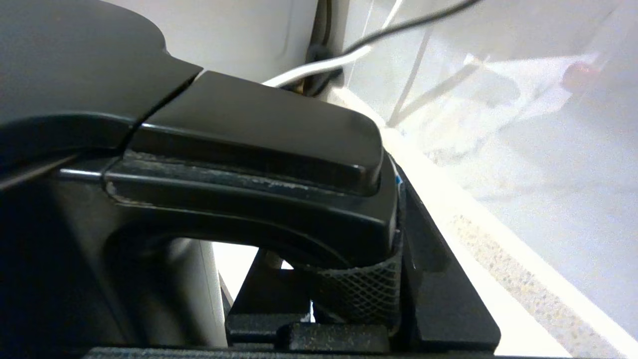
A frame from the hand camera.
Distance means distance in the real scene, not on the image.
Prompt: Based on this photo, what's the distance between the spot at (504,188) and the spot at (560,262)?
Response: Just about 85 mm.

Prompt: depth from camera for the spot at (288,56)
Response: It's about 493 mm away.

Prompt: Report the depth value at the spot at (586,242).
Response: 282 mm.

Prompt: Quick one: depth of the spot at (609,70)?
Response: Around 240 mm.

